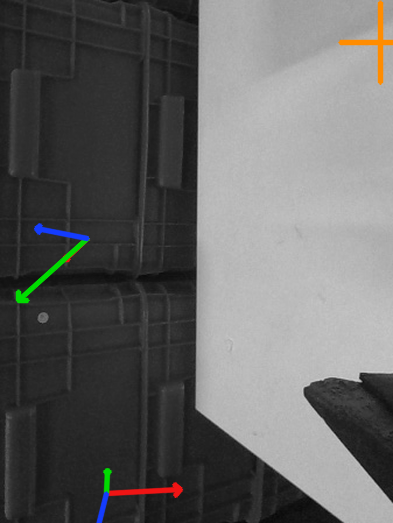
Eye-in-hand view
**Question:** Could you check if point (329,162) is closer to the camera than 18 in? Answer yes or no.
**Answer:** yes

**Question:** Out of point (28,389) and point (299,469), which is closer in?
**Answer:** point (299,469)

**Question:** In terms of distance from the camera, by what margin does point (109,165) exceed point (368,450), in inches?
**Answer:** about 17.1 in

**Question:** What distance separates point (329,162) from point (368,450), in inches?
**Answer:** about 11.6 in

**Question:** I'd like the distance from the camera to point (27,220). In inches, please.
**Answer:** about 18.8 in

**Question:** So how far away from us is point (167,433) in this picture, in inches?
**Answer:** about 21.0 in

